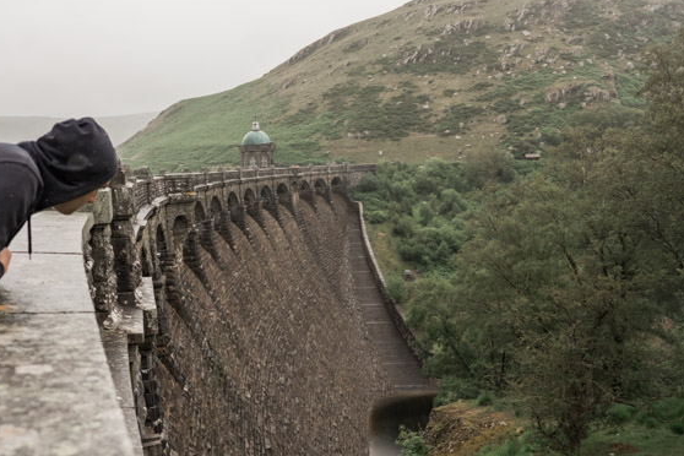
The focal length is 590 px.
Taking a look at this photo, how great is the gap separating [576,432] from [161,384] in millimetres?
10247

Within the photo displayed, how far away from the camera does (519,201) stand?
31.5 metres

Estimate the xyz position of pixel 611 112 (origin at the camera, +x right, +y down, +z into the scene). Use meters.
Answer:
(27.60, -11.88, 62.15)

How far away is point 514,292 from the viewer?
24.6 metres

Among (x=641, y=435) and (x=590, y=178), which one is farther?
(x=590, y=178)

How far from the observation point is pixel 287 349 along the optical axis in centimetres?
2620

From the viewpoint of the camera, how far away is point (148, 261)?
13.4 metres

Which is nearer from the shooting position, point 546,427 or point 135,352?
point 135,352

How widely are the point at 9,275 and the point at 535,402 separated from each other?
14.2 meters

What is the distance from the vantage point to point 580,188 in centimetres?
2751

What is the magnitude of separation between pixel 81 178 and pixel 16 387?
155 centimetres

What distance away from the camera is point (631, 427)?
1711cm

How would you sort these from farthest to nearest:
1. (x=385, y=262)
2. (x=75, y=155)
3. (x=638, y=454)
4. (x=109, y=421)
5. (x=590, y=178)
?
(x=385, y=262) → (x=590, y=178) → (x=638, y=454) → (x=75, y=155) → (x=109, y=421)

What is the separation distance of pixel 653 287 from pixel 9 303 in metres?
18.2

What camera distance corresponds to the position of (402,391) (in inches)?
1517

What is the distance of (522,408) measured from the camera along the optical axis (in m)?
16.7

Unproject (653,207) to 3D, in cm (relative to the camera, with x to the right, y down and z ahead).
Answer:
(924, -59, 1793)

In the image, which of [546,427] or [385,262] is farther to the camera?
[385,262]

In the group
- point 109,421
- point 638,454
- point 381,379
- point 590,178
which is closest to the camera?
point 109,421

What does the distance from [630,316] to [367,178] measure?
4352 centimetres

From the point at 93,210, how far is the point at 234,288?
17730 mm

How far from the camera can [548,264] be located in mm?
23701

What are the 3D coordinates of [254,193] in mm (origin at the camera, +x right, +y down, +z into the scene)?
(-4890, -1939, 32622)
